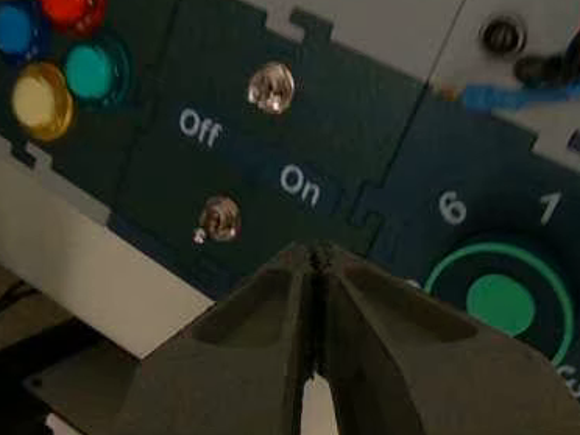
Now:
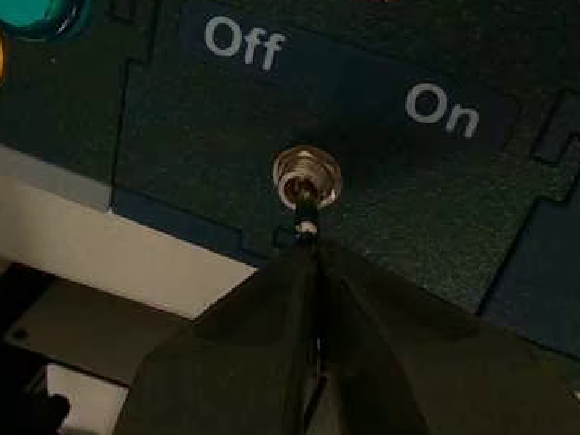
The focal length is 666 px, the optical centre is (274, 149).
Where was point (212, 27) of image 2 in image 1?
[185, 115]
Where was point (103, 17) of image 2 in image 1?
[129, 102]
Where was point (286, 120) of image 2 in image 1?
[216, 180]
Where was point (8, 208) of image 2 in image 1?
[54, 253]
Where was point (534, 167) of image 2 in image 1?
[349, 230]
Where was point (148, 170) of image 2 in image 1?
[134, 202]
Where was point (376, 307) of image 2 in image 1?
on the gripper
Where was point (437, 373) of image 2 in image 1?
on the gripper
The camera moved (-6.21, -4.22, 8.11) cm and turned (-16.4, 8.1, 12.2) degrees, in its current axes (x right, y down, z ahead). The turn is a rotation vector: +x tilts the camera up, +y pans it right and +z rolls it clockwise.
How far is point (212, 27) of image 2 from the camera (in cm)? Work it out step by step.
In image 1: (185, 115)
Lens distortion: small
Corrected for the turn = (185, 115) rotated by (16.4, -8.1, -12.2) degrees = (52, -55)
Shift in x = 52 - 212 = -160 px
Pixels from centre = 52 - 274 = -222 px
Depth = (focal length × move right - pixels from centre × move ahead) / shift = (666 × (-6.21) - (-222) × 8.11) / (-160) = (-4135.86 - (-1800.42)) / (-160) = -2335.44 / (-160) = 14.6 cm
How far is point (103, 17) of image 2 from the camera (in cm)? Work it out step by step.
In image 1: (129, 102)
Lens distortion: small
Corrected for the turn = (129, 102) rotated by (16.4, -8.1, -12.2) degrees = (-14, -58)
Shift in x = -14 - 103 = -117 px
Pixels from centre = -14 - 274 = -288 px
Depth = (focal length × move right - pixels from centre × move ahead) / shift = (666 × (-6.21) - (-288) × 8.11) / (-117) = (-4135.86 - (-2335.68)) / (-117) = -1800.18 / (-117) = 15.4 cm
